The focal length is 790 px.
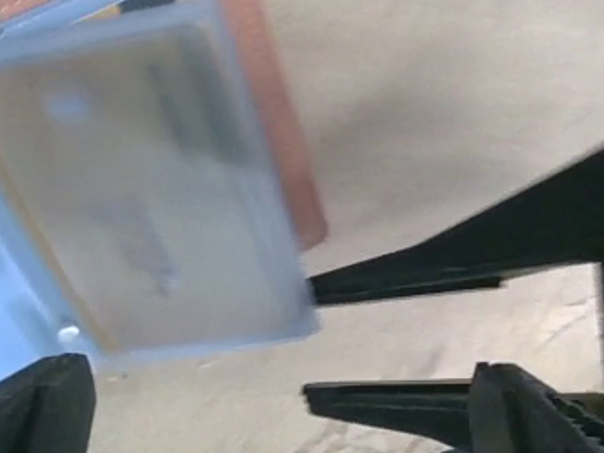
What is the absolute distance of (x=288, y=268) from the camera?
18.9 centimetres

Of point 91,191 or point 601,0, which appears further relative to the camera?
point 601,0

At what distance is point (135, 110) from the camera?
169mm

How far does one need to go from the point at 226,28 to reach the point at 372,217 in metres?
0.09

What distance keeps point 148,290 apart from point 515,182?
15.3 cm

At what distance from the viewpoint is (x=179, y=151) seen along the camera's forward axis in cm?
17.4

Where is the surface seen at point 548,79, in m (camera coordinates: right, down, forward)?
(0.087, -0.052, 0.274)

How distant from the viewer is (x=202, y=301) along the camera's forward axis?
19.8 cm

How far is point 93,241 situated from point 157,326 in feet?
0.10

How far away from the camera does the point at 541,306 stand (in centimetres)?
33.9

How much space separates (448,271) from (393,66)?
0.09 meters

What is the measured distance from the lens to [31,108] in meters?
0.17

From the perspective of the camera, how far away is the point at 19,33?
174 millimetres

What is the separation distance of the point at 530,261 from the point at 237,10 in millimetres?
98

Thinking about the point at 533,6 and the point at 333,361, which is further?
the point at 333,361

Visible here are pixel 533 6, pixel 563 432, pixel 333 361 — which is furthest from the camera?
pixel 333 361

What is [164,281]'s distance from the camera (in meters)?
0.20

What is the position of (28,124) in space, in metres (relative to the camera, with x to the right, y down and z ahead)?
(-0.060, -0.022, 0.174)

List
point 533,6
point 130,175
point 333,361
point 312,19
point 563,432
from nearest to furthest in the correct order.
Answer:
point 563,432 → point 130,175 → point 312,19 → point 533,6 → point 333,361

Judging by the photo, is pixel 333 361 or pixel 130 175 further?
pixel 333 361

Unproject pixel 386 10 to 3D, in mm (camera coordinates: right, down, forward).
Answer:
(24, -62, 226)

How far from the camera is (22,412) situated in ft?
0.38

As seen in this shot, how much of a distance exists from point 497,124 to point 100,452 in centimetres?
17.1
